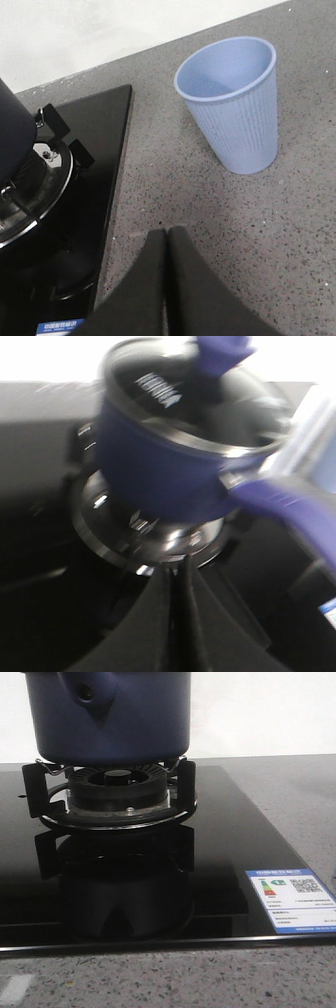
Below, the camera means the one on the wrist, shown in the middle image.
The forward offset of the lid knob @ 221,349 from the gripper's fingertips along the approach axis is 167 millimetres.
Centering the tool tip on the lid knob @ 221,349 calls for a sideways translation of 34 millimetres right.
